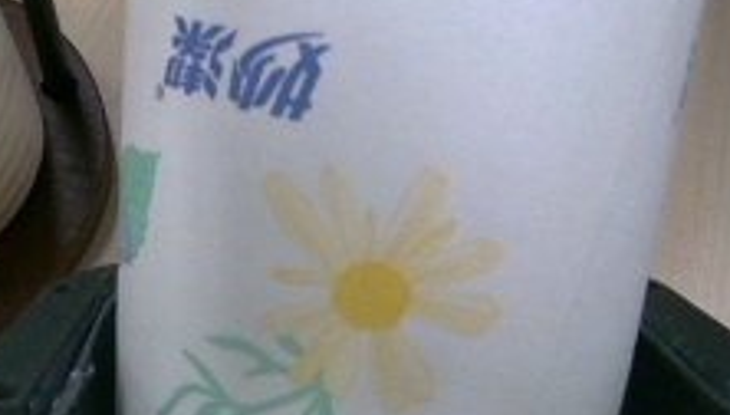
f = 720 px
Checking the surface at (468, 350) against the surface at (83, 251), the farther from the camera turns out to be the surface at (83, 251).
Out of the surface at (18, 8) and the surface at (573, 400), the one further from the camera is the surface at (18, 8).
The distance from the camera to the printed daisy seen at (373, 294) comes out to 5 centimeters.
Out of the surface at (21, 149) and the surface at (534, 47), closest to the camera is the surface at (534, 47).
From the lens, the surface at (501, 307) is about 5 centimeters away.
